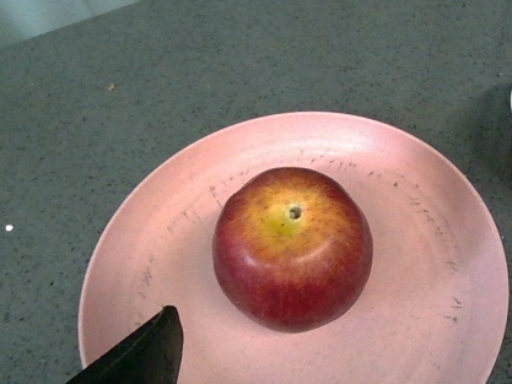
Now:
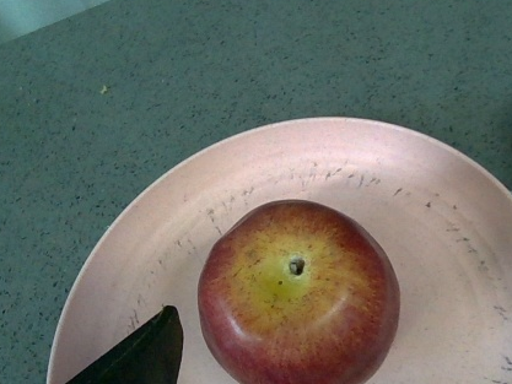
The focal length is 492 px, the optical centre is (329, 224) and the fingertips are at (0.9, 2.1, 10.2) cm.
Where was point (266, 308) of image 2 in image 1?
[272, 241]
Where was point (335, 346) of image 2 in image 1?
[325, 270]
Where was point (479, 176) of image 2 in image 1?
[436, 159]
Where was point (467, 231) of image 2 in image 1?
[426, 204]
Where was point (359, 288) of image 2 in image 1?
[343, 228]
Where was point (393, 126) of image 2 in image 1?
[368, 120]
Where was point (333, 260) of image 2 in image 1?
[324, 207]
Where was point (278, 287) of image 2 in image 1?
[281, 227]
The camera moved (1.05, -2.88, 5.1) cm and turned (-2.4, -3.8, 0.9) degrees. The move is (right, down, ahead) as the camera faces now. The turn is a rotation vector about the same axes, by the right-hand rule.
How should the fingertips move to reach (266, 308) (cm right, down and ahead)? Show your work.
Same point in image 1: (272, 241)
Lens distortion: small
Corrected for the turn = (272, 241) rotated by (2.4, 3.8, -0.9) degrees = (305, 221)
Parallax in y = 221 − 308 = -87 px
Pixels from centre = 221 − 224 = -3 px
Depth = (focal length × move down − pixels from centre × move ahead) ÷ parallax = (492 × (-2.88) − (-3) × 5.1) ÷ (-87) = (-1416.96 − (-15.3)) ÷ (-87) = -1401.66 ÷ (-87) = 16.1 cm
Right of the camera = (x − centre x) × depth ÷ focal length = (266 − 329) × 16.1 ÷ 492 = -2.1 cm
Down from the camera = (y − centre y) × depth ÷ focal length = (308 − 224) × 16.1 ÷ 492 = 2.7 cm
From the fingertips = (right, down, depth) − fingertips = (-2.1, 2.7, 16.1) − (0.9, 2.1, 10.2) = (-3.0, 0.6, 5.9) cm
If I closed now, would that point be between the fingertips? no
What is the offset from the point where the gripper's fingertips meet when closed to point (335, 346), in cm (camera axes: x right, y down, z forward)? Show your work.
Same point in image 1: (325, 270)
Lens distortion: small
Corrected for the turn = (325, 270) rotated by (2.4, 3.8, -0.9) degrees = (358, 249)
Parallax in y = 249 − 346 = -97 px
Pixels from centre = 249 − 224 = 25 px
Depth = (focal length × move down − pixels from centre × move ahead) ÷ parallax = (492 × (-2.88) − 25 × 5.1) ÷ (-97) = (-1416.96 − 127.5) ÷ (-97) = -1544.46 ÷ (-97) = 15.9 cm
Right of the camera = (x − centre x) × depth ÷ focal length = (335 − 329) × 15.9 ÷ 492 = 0.2 cm
Down from the camera = (y − centre y) × depth ÷ focal length = (346 − 224) × 15.9 ÷ 492 = 3.9 cm
From the fingertips = (right, down, depth) − fingertips = (0.2, 3.9, 15.9) − (0.9, 2.1, 10.2) = (-0.7, 1.8, 5.7) cm
If I closed now, would that point be between the fingertips? no
